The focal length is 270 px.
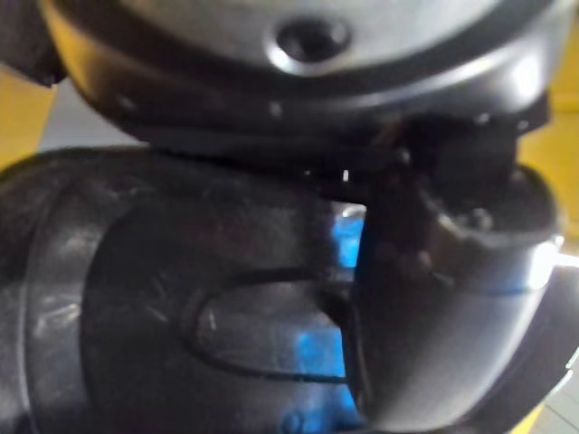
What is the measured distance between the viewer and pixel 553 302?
0.105m

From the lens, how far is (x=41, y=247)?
0.215ft

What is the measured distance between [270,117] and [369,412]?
0.066 m

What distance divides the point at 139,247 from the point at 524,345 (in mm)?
152

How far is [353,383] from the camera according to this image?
64 millimetres

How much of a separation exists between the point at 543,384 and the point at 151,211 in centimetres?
16.7

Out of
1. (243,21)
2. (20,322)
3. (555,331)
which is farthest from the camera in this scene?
(555,331)

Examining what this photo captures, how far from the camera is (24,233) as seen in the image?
0.207 ft

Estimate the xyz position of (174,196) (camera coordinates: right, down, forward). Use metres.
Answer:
(-0.035, -0.010, 0.075)

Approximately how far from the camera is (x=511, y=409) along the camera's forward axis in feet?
0.381

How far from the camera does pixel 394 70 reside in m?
0.042

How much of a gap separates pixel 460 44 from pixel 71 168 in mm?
91

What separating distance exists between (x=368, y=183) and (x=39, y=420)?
0.321 ft

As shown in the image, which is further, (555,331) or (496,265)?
(555,331)

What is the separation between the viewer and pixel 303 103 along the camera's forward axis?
0.046 metres

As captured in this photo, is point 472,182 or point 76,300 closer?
point 472,182

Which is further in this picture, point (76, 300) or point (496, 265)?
point (76, 300)

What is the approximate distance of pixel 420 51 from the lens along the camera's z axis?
48 millimetres

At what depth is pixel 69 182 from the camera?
69 millimetres

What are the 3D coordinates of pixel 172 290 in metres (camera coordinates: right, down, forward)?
(-0.035, 0.016, 0.073)

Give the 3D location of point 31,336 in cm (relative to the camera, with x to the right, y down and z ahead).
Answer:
(-6.5, 2.5, 6.4)

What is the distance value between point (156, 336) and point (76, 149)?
55 millimetres

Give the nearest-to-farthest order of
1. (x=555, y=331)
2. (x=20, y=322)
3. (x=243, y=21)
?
(x=243, y=21) → (x=20, y=322) → (x=555, y=331)
